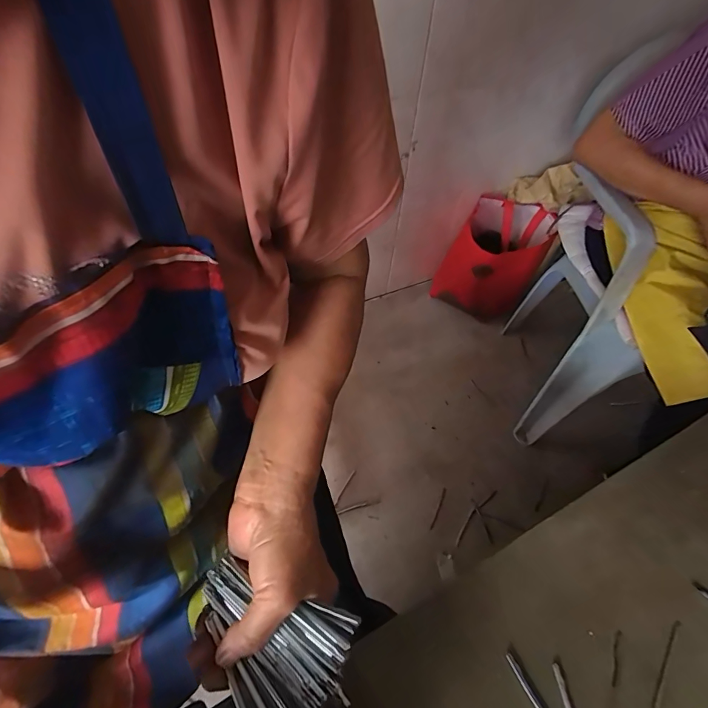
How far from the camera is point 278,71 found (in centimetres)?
17.4

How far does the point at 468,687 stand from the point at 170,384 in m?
0.365

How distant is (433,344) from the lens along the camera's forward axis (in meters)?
1.205

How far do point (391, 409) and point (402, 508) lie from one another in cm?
25.8

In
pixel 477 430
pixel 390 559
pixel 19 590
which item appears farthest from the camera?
pixel 477 430

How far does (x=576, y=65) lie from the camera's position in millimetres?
1005

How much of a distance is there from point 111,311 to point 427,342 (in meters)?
1.100

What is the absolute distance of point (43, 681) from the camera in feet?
1.076

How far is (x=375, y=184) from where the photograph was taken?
10.94 inches

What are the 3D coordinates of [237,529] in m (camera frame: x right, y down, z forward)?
(-0.081, 0.123, 0.279)

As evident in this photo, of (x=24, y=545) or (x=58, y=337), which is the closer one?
(x=58, y=337)

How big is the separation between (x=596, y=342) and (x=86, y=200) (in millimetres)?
849

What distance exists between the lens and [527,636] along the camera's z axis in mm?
374

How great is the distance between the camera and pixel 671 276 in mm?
694

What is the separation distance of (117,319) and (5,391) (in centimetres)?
4.4

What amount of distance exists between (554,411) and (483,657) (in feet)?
2.236

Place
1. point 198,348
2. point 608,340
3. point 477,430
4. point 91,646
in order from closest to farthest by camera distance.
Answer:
1. point 198,348
2. point 91,646
3. point 608,340
4. point 477,430

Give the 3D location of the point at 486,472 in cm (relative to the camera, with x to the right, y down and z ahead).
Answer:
(33.3, 29.8, 100.1)

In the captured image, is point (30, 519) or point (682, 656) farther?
point (682, 656)

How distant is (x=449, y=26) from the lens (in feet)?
2.947

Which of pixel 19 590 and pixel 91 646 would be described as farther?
pixel 91 646

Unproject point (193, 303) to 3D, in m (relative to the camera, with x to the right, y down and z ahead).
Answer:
(-0.081, -0.025, 0.201)

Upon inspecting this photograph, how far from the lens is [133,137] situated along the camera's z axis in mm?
148
